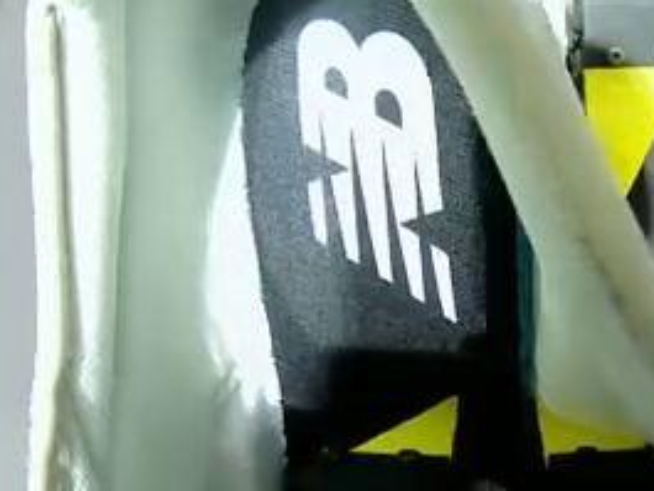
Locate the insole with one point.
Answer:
(378,161)

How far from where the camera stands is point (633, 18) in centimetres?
7.4

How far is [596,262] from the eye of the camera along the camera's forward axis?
7.5cm

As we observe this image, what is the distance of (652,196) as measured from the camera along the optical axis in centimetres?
11.0

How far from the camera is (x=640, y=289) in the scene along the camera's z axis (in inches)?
2.91

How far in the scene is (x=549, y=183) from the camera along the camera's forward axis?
74mm

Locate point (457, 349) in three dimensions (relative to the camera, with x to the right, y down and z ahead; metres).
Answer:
(0.028, 0.023, 0.112)

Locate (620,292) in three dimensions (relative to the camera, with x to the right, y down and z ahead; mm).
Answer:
(47, 8, 75)

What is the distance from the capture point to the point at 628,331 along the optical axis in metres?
0.076

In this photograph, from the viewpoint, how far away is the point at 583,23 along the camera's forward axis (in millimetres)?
78

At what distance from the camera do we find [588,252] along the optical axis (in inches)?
2.95
